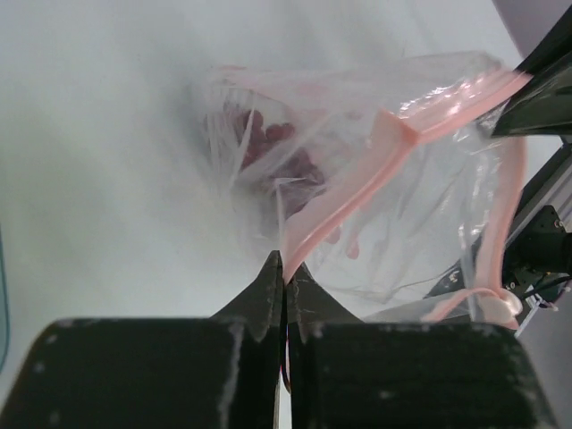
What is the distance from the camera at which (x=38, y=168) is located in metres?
0.32

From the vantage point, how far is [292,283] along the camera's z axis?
105 mm

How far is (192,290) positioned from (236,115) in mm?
194

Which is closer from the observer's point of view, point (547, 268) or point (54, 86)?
point (54, 86)

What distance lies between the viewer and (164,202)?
0.36 meters

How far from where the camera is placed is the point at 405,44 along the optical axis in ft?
1.68

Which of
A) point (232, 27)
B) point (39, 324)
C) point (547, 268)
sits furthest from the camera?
point (547, 268)

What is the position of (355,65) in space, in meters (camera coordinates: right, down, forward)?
(0.091, -0.194, 0.471)

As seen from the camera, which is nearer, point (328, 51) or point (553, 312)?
point (328, 51)

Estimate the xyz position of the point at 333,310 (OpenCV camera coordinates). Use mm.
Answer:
(11, 24, 83)

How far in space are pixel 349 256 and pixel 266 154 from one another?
0.532ft

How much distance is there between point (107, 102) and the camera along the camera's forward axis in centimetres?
34.7

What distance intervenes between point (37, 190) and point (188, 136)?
0.486 feet

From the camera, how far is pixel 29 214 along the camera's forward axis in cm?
31.1

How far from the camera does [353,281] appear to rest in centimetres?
43.2

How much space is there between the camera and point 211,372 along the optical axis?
0.104 feet

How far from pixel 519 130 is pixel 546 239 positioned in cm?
46.4
